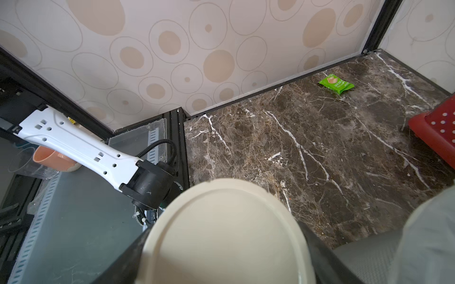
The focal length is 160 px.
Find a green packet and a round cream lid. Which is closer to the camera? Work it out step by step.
Green packet: pixel (332, 82), depth ≈ 49.0 cm
Round cream lid: pixel (226, 235), depth ≈ 7.8 cm
Compare the depths: 7.8 < 49.0
Closer: round cream lid
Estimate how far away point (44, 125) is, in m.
0.262
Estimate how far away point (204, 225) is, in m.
0.078
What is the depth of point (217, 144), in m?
0.483
